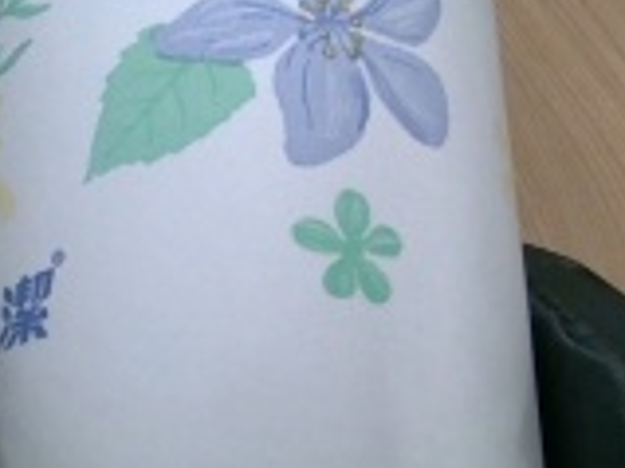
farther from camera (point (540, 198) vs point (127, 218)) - point (540, 198)
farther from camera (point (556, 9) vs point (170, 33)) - point (556, 9)
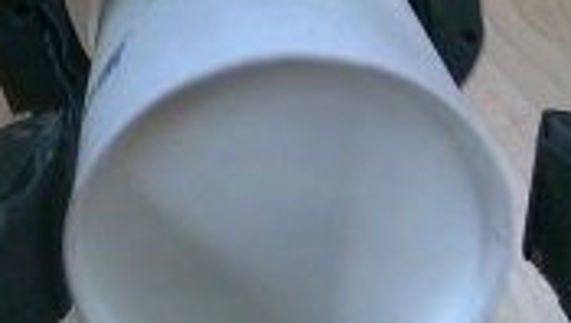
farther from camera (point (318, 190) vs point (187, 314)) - point (187, 314)
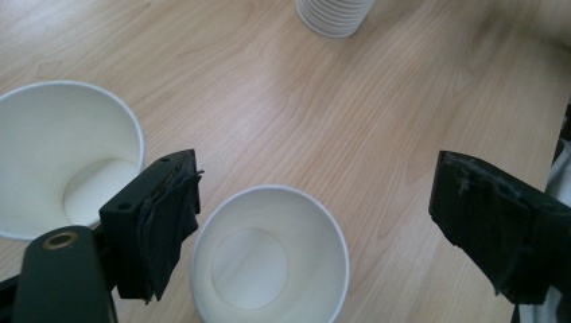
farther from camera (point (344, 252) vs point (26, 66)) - point (26, 66)
